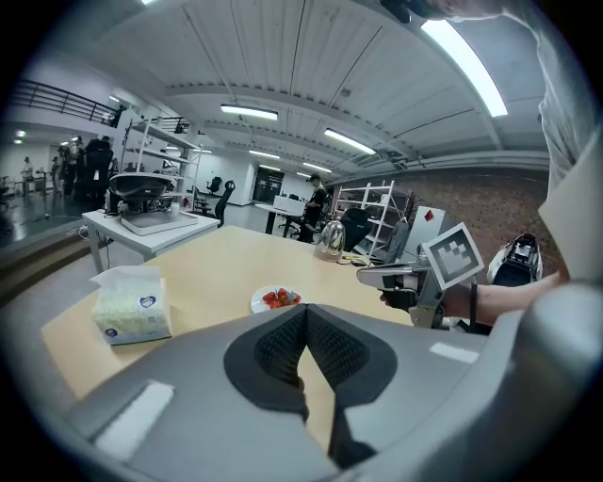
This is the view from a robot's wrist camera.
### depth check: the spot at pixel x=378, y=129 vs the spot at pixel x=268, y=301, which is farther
The spot at pixel x=378, y=129

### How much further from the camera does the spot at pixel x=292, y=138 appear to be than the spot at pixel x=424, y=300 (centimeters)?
355.6 cm

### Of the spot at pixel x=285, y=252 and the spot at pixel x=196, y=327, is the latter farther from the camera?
No

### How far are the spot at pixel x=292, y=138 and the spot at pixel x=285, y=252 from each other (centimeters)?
424.0 cm

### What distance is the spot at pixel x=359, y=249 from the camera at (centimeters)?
373.0 cm

